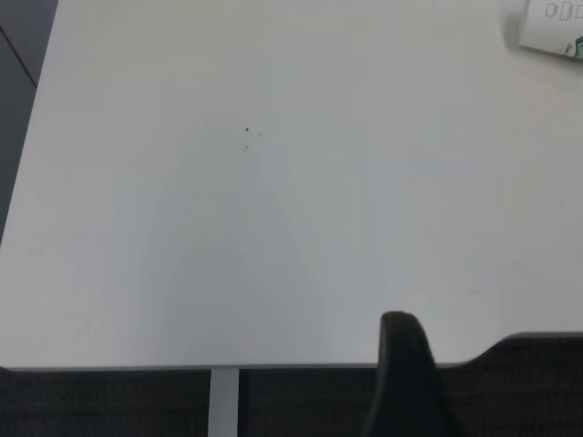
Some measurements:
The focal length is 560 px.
Between pixel 495,230 and pixel 1,64, how far is it (inches)? Leave out the unit.
36

Give the pixel coordinates of a dark floor.
109,401

How far does the camera sit from pixel 431,55 (inches)? Leave out the unit.
24

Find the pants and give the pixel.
pants not found

